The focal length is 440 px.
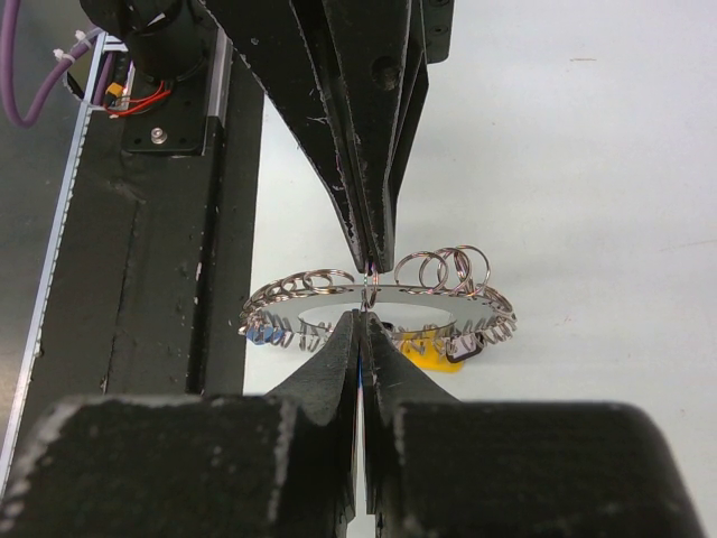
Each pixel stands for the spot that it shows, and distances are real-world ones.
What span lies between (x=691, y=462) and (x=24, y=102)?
2.119 feet

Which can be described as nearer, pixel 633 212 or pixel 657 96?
pixel 633 212

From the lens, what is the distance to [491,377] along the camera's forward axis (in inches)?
13.44

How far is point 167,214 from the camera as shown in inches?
14.63

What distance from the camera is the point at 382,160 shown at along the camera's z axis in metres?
0.142

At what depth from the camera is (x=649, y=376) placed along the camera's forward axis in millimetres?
347

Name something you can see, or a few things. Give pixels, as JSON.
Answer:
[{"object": "yellow key", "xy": [431, 356]}]

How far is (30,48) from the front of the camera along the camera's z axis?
425 millimetres

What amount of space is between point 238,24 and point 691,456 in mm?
411

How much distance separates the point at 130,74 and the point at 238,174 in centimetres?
14.9

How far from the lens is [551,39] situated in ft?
1.455

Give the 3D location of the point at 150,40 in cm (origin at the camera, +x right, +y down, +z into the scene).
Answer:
(-17.3, -18.8, 35.3)

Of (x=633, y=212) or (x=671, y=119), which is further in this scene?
(x=671, y=119)

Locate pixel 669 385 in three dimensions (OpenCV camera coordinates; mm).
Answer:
(244, 90, 346)

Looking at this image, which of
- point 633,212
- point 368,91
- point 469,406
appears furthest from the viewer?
point 633,212

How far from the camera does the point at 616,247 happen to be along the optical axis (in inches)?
14.83

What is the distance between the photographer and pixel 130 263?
1.175 ft
